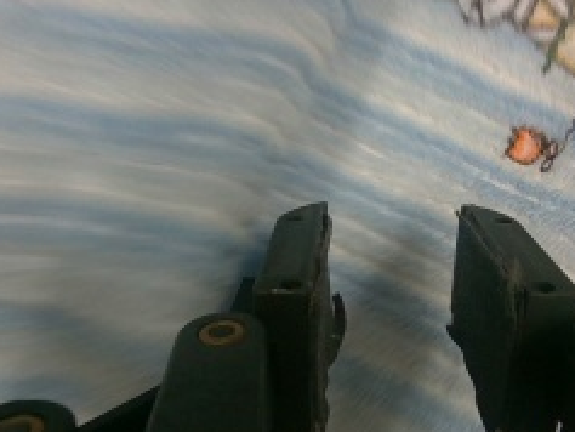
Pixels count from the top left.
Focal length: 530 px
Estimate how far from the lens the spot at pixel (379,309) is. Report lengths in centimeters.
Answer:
Roughly 12.4 cm from the viewpoint.
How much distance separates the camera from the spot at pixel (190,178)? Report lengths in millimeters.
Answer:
Approximately 134 mm.
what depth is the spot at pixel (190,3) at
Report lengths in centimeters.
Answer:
That's 14.1 cm.
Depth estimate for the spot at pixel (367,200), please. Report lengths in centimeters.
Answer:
Somewhere near 12.9 cm.
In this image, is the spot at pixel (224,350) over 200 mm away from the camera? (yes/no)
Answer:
no
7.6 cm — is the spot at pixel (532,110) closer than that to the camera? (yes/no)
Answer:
no
